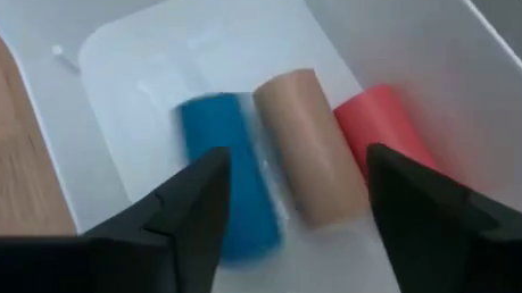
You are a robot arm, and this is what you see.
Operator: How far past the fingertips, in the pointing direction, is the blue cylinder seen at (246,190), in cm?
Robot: 1.9 centimeters
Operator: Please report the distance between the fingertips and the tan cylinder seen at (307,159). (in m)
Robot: 0.035 meters
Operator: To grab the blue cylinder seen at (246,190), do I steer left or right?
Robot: Left
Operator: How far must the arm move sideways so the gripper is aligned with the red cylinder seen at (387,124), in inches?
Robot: 1.6 inches right
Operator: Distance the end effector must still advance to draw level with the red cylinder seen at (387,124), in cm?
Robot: 3.9 centimeters
